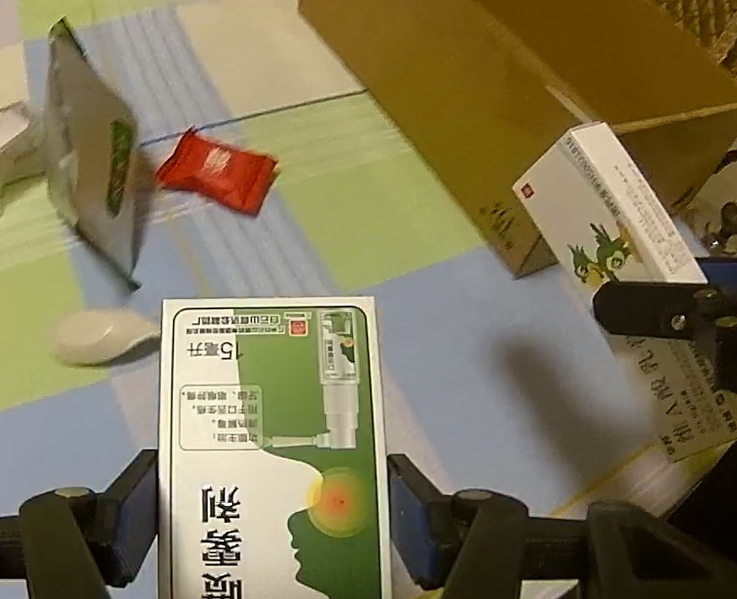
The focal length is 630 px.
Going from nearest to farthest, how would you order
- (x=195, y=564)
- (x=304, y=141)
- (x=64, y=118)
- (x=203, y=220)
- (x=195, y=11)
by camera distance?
(x=195, y=564) → (x=64, y=118) → (x=203, y=220) → (x=304, y=141) → (x=195, y=11)

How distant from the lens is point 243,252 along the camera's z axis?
0.389m

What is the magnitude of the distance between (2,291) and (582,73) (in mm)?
524

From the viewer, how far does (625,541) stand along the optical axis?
0.085 metres

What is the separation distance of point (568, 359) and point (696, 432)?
189mm

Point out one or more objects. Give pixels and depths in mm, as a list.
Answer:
- green box (272, 467): 141 mm

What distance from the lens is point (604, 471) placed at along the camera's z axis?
0.354m

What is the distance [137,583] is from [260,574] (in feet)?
0.566

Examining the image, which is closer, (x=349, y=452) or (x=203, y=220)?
(x=349, y=452)

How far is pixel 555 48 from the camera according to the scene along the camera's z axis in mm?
569

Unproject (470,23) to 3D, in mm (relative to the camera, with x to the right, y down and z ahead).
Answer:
(67, -170, 362)

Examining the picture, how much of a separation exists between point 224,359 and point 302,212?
278mm

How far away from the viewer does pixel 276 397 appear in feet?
0.484

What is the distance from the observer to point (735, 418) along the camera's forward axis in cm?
19.0

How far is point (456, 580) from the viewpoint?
3.05 inches

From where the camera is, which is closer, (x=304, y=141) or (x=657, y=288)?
(x=657, y=288)

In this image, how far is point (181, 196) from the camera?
40.3 centimetres

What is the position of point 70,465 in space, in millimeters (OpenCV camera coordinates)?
(-150, 86, 289)
